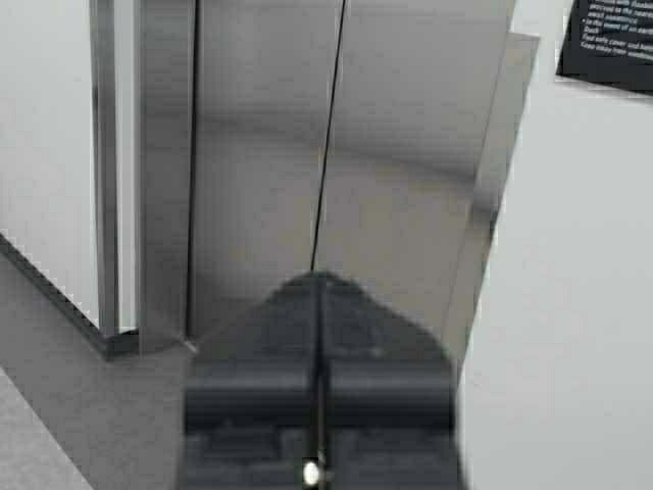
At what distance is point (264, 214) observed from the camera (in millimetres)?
1654

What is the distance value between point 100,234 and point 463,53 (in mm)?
1099

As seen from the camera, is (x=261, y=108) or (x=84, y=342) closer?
(x=261, y=108)

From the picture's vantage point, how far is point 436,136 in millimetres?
1226

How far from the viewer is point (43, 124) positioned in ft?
6.447

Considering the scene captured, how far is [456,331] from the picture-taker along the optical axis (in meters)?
0.985

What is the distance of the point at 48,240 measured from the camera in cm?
210.8

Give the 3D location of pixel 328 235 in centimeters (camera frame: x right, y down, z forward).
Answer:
(0.1, -6.1, 150.4)

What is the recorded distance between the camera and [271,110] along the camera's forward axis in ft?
5.112

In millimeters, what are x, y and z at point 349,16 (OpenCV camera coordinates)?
(43, -485, 1333)

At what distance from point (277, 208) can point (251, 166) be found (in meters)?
0.130

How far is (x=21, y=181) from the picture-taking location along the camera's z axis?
217.0 cm

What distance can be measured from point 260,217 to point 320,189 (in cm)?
23.7

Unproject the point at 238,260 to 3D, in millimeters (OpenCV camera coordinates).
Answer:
(-234, -5, 1775)

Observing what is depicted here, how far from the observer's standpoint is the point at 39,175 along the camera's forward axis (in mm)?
2054

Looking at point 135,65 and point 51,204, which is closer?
point 135,65

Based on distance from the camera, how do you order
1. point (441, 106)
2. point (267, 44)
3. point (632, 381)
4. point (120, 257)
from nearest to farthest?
point (632, 381)
point (441, 106)
point (267, 44)
point (120, 257)

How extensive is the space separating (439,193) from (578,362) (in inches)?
18.84

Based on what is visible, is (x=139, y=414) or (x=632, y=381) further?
(x=139, y=414)

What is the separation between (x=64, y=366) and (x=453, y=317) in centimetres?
126.3

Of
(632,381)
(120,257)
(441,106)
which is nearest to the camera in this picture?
(632,381)

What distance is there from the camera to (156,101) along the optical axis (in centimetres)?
171.3

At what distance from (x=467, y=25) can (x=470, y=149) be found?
20.6cm
